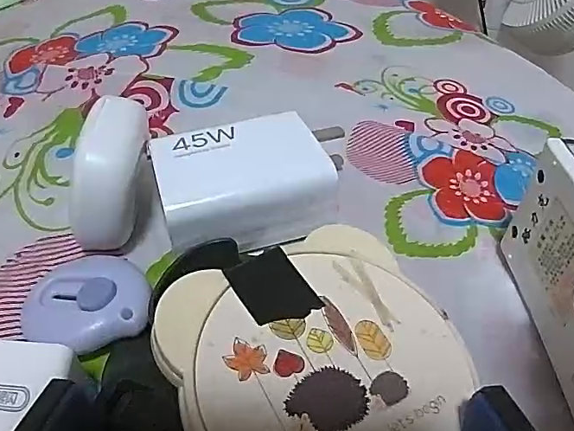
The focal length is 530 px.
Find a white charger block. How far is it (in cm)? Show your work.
Position in the image: (258, 182)
Edge pixels: (160, 202), (335, 167)
Size in pixels = √((335 - 160)² + (202 - 167)²) = 178 px
Physical size ≈ 5.5 cm
Distance from the camera = focal length × physical size / size in pixels = 530 × 5.5 / 178 = 16.4 cm
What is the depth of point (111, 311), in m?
0.142
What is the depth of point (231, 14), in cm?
34.7
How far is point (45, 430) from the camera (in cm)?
8.8
